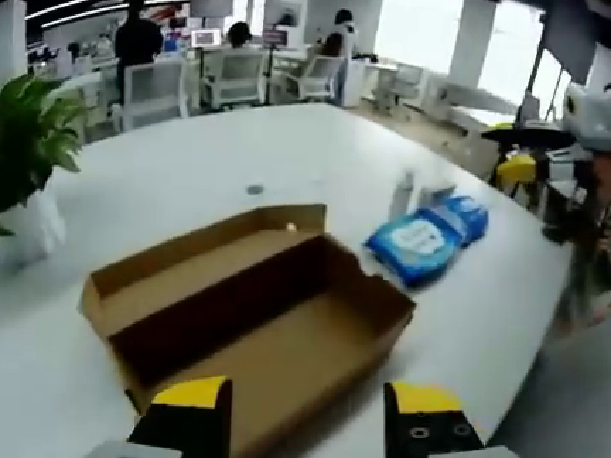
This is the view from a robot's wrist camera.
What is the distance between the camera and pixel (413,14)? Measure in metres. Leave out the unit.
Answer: 4.18
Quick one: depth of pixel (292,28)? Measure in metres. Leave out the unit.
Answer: 3.46
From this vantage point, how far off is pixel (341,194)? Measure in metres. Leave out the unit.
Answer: 0.65
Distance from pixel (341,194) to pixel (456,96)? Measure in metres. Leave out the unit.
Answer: 4.91
